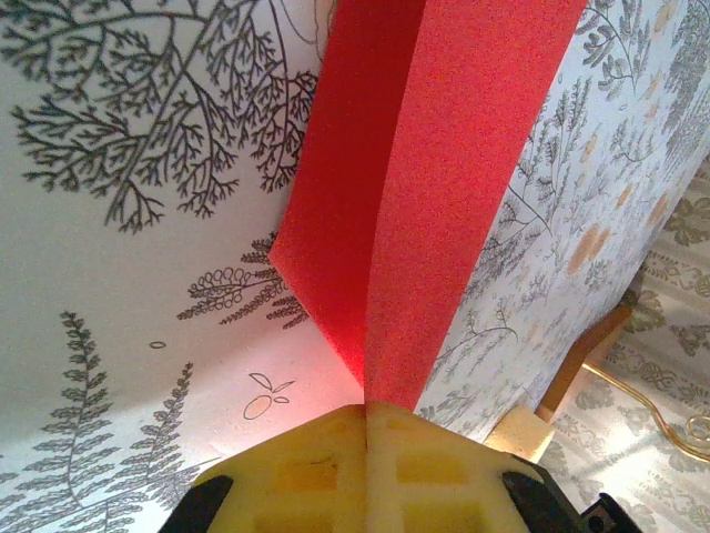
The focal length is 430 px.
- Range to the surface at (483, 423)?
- 32.9 centimeters
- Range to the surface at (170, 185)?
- 7.0 centimeters
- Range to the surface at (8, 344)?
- 6.4 centimeters
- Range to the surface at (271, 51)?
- 7.1 centimeters
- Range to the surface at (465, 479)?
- 6.5 centimeters
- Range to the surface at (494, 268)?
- 19.0 centimeters
